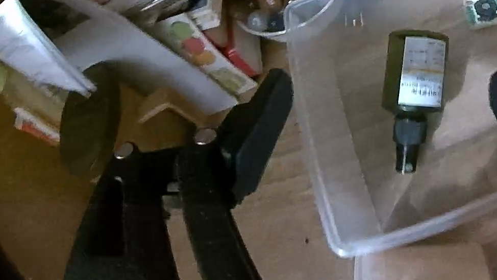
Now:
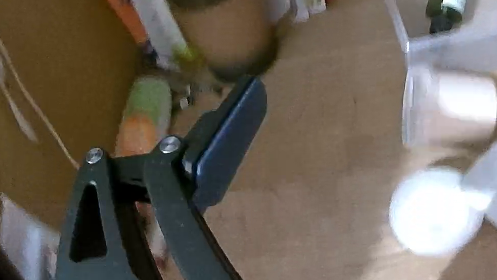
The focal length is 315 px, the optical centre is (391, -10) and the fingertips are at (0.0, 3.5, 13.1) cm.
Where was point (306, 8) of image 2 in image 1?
[230, 95]
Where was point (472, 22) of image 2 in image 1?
[463, 94]
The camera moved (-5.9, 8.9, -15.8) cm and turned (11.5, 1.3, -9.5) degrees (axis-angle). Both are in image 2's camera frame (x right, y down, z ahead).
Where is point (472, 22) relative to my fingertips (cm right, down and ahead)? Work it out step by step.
In image 1: (463, 94)
Lens distortion: small
With the camera's turn undone = (463, 94) rotated by (-11.5, -1.3, 9.5) degrees = (437, 181)
Shift in y = 181 − 22 = 159 px
Pixels from centre = 181 − (-10) = 191 px
Depth = (focal length × move down − pixels from centre × move ahead) ÷ shift = (315 × 8.9 − 191 × (-15.8)) ÷ 159 = (2803.5 − (-3017.8)) ÷ 159 = 5821.3 ÷ 159 = 36.6 cm
Right of the camera ≈ 9.7 cm
Down from the camera ≈ 3.8 cm
From the fingertips = (right, down, depth) − fingertips = (9.7, 3.8, 36.6) − (0.0, 3.5, 13.1) = (9.7, 0.3, 23.5) cm
Between the fingers? no
